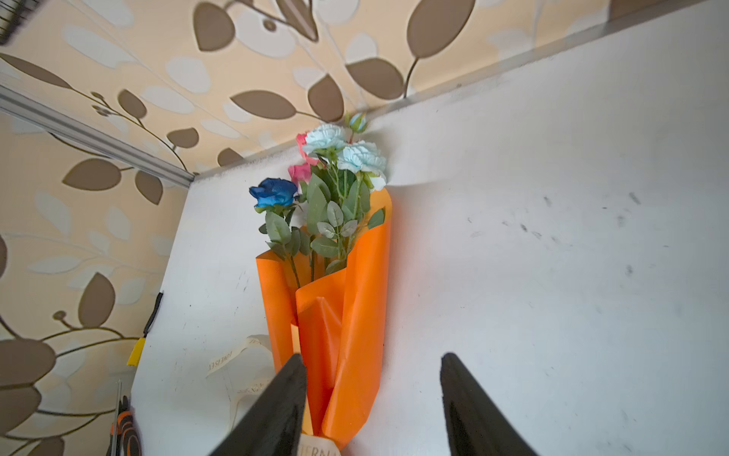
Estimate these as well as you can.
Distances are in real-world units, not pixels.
What's the spatial distance between point (437, 320) and point (90, 310)?
757 millimeters.
If you stretched a string from point (473, 439) straight to point (163, 168), how long would it be?
885 millimeters.
Need depth of point (90, 310) from the camera.
565 millimeters.
How far off is point (220, 282) from point (95, 434)?
436 millimeters.
Depth of point (220, 282) from the viewer?
512 millimeters.
Work out which of point (437, 320) and point (95, 434) is closer to the camera.
Point (437, 320).
Check: point (86, 63) nearer than 300 millimeters to camera?
No.
Tell me the distance between the camera and point (163, 168).
693 millimeters.
